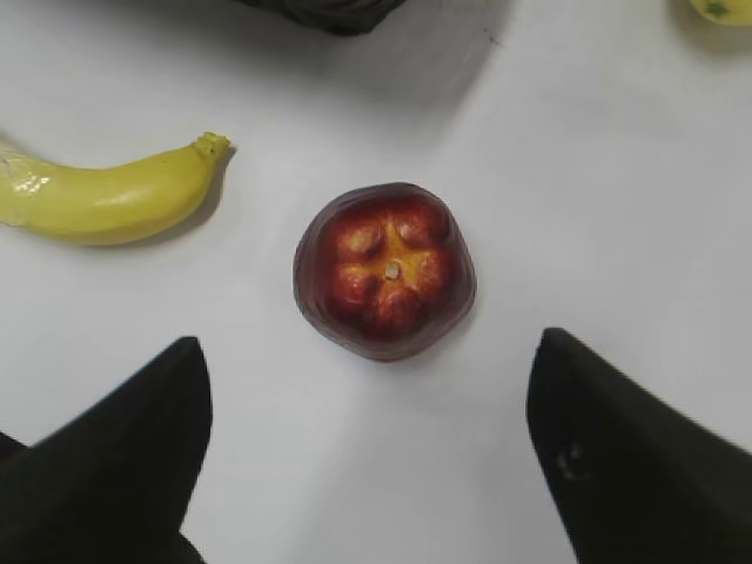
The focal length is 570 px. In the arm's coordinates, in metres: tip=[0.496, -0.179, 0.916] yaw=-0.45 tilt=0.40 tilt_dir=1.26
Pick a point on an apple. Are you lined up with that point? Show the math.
Apple: pixel (384, 273)
Going straight down, the gripper lands at: (380, 335)
Error right in the picture ≈ 0.001 m
Error up in the picture ≈ 0.021 m
Picture right, in the arm's axes = (cos(yaw), sin(yaw)) = (cos(-0.45), sin(-0.45)) = (0.900, -0.435)
Picture up, in the arm's axes = (-sin(yaw), cos(yaw)) = (0.435, 0.900)
Move = error right × picture right + error up × picture up = 0.001 × (0.900, -0.435) + 0.021 × (0.435, 0.900) = (0.010, 0.018) m
Goal = tip + move = (0.496, -0.179) + (0.010, 0.018) = (0.506, -0.161) m
Distance to move = √(0.010² + 0.018²) = 0.021 m
Lined up (within 0.02 m)? 0.021 ≥ 0.02, so no
